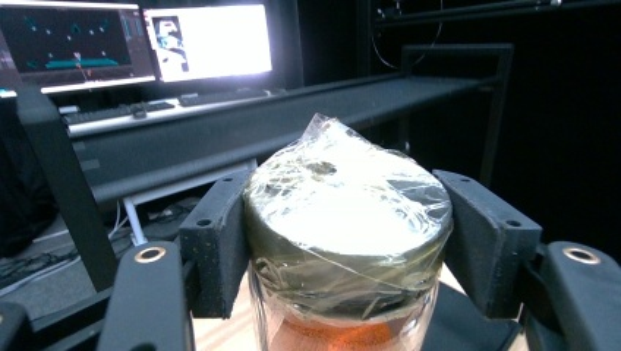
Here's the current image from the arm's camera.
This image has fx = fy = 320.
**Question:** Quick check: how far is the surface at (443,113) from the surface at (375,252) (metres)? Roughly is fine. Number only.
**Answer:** 1.27

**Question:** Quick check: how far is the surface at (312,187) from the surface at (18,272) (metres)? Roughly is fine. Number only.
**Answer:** 2.11

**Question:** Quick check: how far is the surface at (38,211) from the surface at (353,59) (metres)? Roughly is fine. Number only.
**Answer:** 1.69

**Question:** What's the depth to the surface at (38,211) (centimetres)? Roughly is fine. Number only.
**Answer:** 156

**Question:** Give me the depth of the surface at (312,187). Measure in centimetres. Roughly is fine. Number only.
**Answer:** 8

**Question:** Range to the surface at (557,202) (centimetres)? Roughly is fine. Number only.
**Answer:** 99

